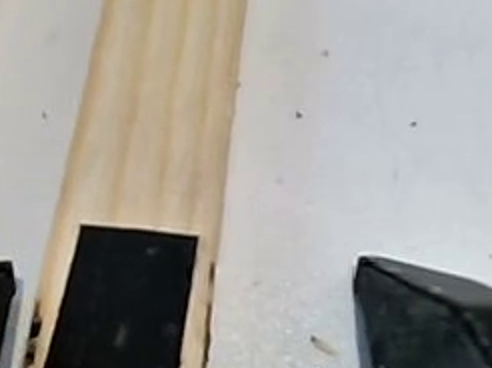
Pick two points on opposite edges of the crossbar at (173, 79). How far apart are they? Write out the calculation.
Physical span ≈ 2.6 cm
Edge pixels: (90, 67), (234, 89)
Span in the image = √((234 − 90)² + (89 − 67)²) = 146 px
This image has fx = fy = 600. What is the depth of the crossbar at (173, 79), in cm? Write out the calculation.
Depth = focal length × physical span ÷ span in the image = 600 × 2.6 ÷ 146 = 10.7 cm
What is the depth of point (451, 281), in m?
0.083
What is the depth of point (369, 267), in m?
0.094
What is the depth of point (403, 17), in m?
0.120
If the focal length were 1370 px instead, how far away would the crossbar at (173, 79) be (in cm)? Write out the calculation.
Depth = focal length × physical span ÷ span in the image = 1370 × 2.6 ÷ 146 = 24.4 cm
